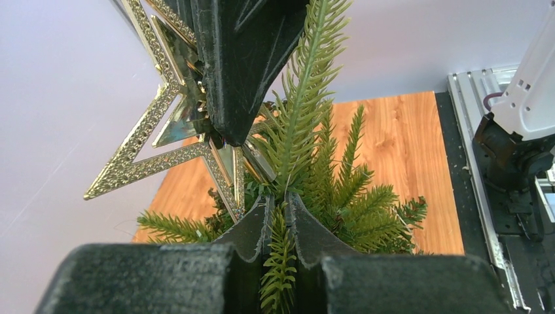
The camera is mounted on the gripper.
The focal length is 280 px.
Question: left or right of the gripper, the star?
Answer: Left

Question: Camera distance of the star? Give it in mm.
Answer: 82 mm

